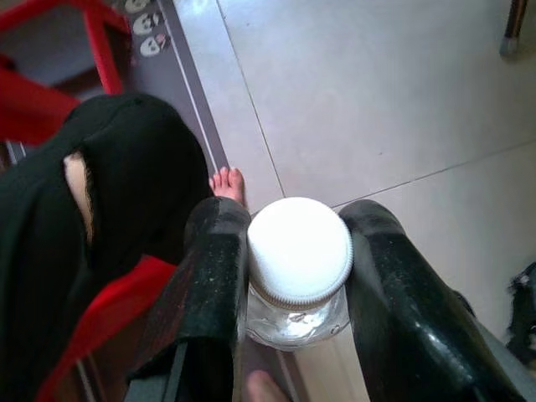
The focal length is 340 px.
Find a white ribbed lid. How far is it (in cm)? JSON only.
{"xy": [298, 239], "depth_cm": 8.1}
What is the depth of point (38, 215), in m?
0.211
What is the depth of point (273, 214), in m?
0.085
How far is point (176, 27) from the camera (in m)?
0.722
